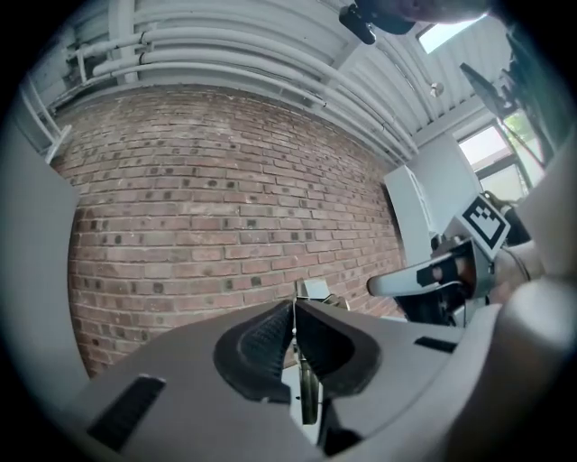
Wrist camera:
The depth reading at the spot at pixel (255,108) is 75.6 cm.
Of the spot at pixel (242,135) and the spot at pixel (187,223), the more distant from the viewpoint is the spot at pixel (242,135).
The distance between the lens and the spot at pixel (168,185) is 42.9 cm.
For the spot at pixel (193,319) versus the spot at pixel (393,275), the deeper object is the spot at pixel (193,319).
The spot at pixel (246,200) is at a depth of 56.9 cm.
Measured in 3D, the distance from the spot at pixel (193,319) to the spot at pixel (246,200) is 51.0 cm.
